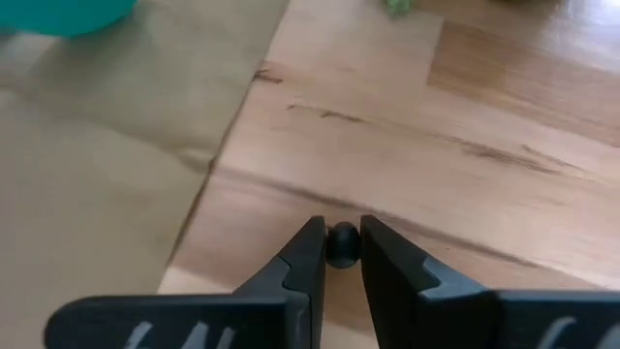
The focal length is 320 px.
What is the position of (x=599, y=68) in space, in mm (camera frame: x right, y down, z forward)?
(123, -46, 136)

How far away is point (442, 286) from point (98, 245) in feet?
0.393

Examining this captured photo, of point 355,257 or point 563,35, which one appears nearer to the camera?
point 355,257

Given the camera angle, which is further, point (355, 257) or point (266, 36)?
point (266, 36)

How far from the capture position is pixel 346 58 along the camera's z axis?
5.16 inches

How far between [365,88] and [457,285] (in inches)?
3.51

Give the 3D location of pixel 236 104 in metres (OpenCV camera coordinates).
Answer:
(-0.032, -0.028, 0.126)

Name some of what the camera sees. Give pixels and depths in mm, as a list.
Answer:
- small dark round berry (341,241): 109 mm
- wooden tabletop (465,126): 128 mm

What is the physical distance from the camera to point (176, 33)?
0.426 ft

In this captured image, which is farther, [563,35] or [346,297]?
[563,35]

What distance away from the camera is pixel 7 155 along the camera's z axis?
0.121 meters

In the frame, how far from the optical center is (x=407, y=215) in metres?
0.122

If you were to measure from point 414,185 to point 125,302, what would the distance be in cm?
10.9

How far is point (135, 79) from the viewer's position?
127 mm

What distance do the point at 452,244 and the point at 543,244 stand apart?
0.036 m

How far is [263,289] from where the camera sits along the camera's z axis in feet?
0.196

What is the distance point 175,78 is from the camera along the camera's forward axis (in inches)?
5.01

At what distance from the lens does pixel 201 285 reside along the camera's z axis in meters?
0.115
